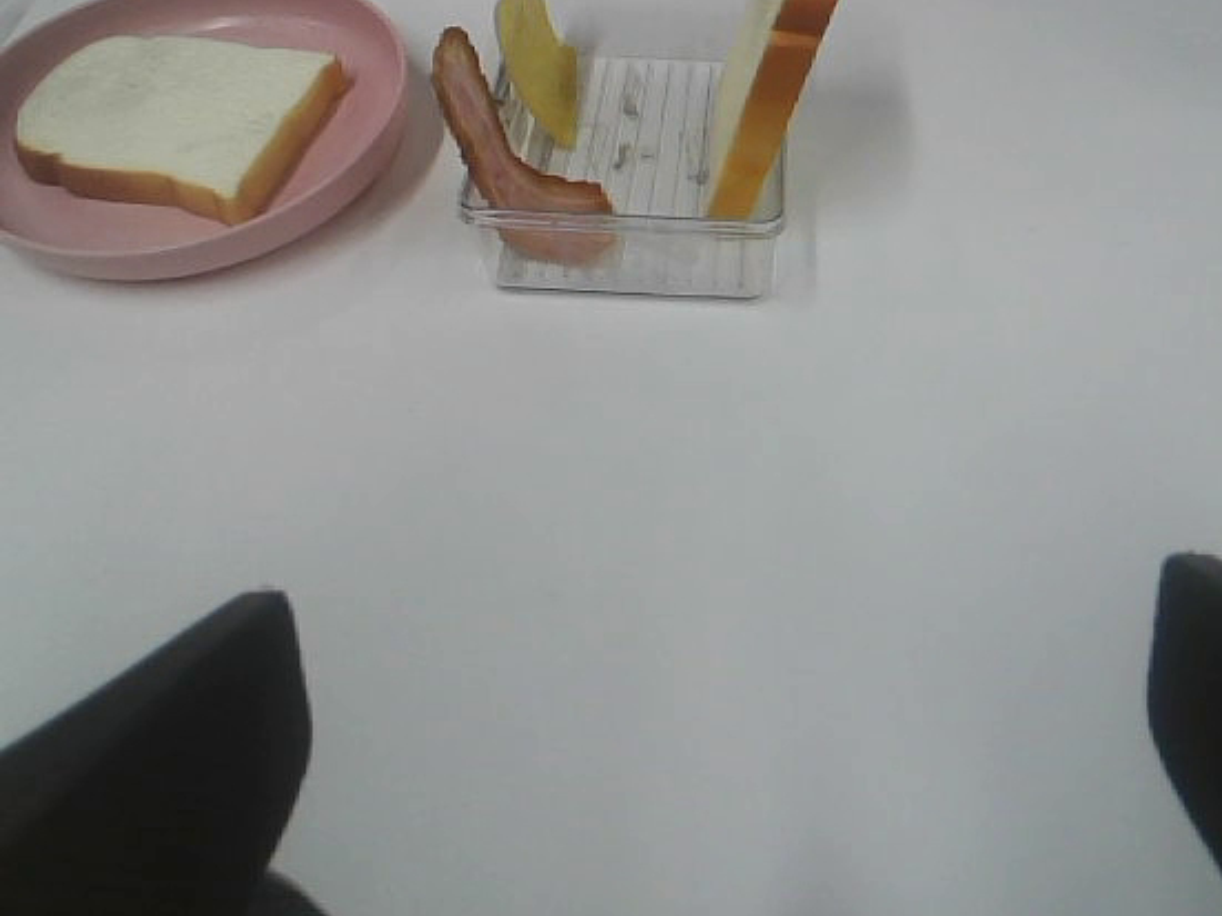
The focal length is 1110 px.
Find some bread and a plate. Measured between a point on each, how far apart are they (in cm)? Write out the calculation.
Bread: pixel (189, 123), depth ≈ 51.3 cm
Plate: pixel (80, 236), depth ≈ 49.4 cm
Difference in the image plane ≈ 6.7 cm
Depth difference = 51.3 - 49.4 = 1.9 cm
Total distance = √(difference in the image plane² + depth difference²) = √(6.7² + 1.9²) = 7.0 cm
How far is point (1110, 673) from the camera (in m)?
0.370
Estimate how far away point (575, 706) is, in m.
0.362
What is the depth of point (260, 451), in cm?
42.7
